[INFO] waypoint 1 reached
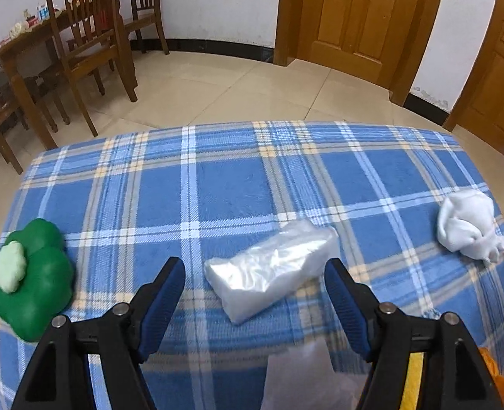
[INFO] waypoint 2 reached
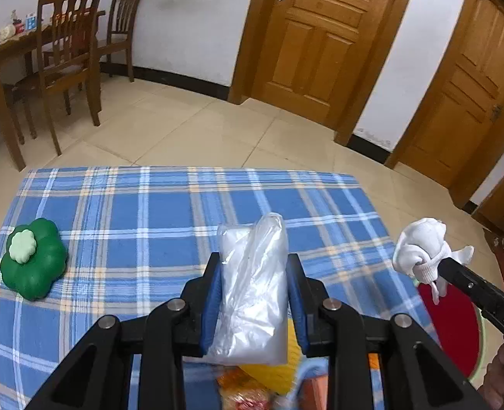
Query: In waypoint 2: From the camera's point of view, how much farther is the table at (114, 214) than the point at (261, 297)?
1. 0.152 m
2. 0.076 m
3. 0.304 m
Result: 1.
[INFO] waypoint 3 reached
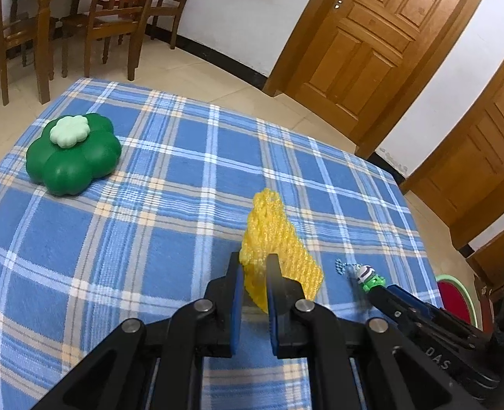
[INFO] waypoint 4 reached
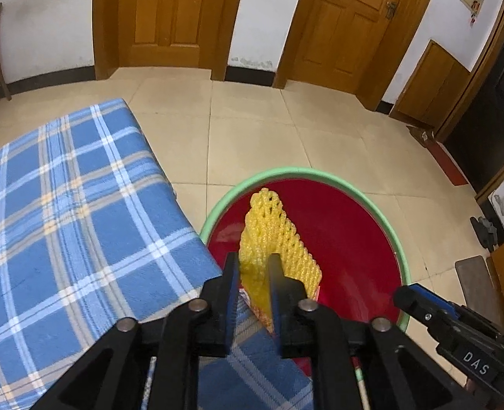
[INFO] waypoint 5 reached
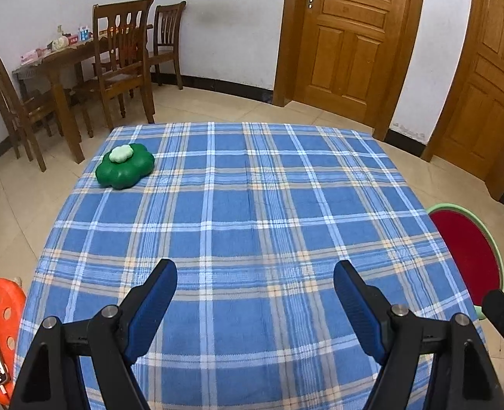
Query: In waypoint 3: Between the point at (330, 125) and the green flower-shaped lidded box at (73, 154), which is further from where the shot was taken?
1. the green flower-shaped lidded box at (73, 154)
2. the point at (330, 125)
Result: 2.
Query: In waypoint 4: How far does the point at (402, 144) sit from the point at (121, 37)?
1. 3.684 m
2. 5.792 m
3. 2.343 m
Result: 3.
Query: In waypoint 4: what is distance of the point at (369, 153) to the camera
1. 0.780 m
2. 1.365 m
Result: 2.
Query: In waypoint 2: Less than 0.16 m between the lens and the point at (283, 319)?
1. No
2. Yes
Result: 2.
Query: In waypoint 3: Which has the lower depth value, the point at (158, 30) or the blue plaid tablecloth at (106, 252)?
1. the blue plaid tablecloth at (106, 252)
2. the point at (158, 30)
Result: 1.
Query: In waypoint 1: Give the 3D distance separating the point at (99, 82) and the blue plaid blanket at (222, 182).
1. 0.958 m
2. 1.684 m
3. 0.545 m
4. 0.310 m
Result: 2.
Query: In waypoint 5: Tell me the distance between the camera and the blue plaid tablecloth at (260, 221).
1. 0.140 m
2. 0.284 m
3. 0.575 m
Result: 2.
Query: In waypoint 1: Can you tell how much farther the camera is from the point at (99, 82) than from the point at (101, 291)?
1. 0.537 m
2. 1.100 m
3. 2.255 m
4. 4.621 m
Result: 2.
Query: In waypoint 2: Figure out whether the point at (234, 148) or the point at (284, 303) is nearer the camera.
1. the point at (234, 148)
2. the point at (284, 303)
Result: 2.
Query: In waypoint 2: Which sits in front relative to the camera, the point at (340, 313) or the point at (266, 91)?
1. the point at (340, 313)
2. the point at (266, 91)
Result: 1.
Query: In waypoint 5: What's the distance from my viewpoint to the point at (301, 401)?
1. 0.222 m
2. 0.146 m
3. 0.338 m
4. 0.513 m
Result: 2.
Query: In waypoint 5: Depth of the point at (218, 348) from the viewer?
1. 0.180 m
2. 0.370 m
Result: 1.
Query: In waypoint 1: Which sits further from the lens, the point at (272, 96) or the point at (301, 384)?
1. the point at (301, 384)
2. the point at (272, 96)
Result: 2.
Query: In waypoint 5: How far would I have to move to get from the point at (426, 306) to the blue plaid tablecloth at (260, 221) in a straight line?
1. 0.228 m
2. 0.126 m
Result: 1.
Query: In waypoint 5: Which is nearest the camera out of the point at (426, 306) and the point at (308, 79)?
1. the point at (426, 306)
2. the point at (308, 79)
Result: 1.
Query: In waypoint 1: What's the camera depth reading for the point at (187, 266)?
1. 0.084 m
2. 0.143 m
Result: 2.
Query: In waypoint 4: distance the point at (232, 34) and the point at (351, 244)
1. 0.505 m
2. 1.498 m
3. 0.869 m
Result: 2.
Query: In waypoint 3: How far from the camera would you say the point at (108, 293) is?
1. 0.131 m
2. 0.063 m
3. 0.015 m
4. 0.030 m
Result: 1.
